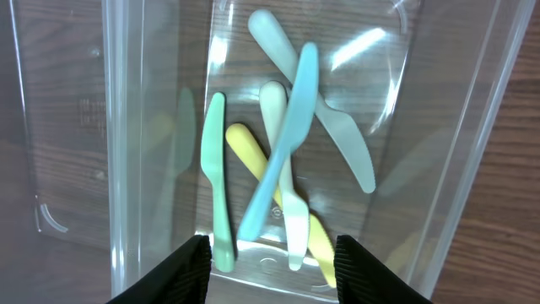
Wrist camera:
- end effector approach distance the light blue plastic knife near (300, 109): 14.4 cm
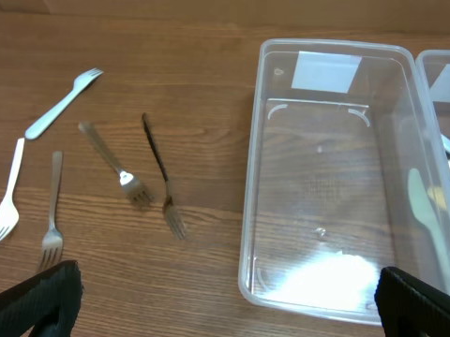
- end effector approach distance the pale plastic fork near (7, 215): 23.9 cm
